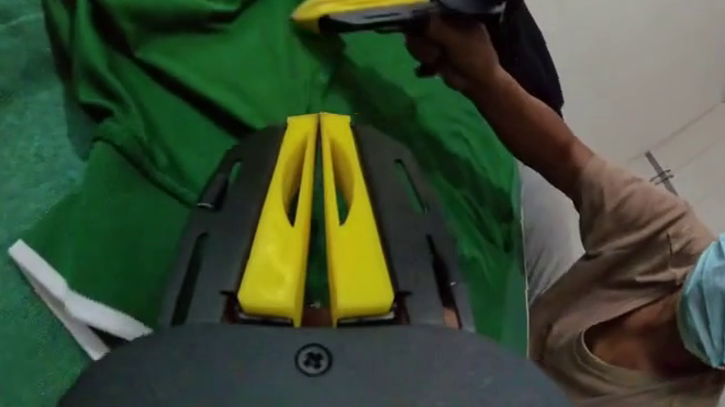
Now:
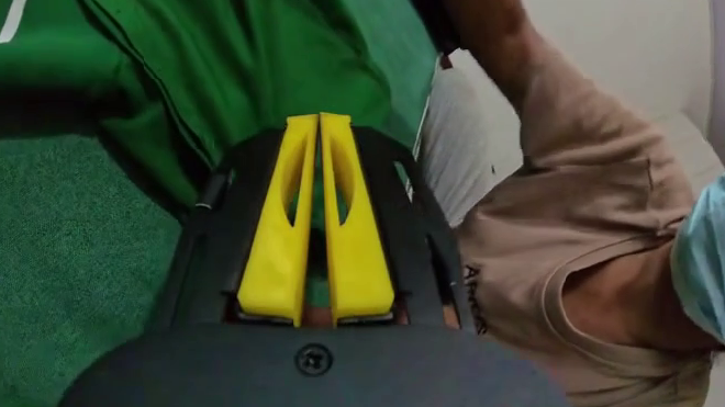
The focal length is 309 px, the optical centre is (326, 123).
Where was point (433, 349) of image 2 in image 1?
on the gripper
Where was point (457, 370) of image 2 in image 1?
on the gripper
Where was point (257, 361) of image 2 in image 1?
on the gripper
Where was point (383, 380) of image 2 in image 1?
on the gripper
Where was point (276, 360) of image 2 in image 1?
on the gripper
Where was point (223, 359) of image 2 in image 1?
on the gripper
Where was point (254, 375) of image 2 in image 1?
on the gripper
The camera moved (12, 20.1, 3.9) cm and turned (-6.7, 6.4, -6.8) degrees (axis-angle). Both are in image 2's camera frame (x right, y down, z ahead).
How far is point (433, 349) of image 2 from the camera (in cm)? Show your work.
Same point in image 1: it moves with the camera, so can't triangulate
Depth ≈ 4.7 cm
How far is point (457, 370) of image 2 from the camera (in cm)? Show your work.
Same point in image 1: it moves with the camera, so can't triangulate
Depth ≈ 4.3 cm
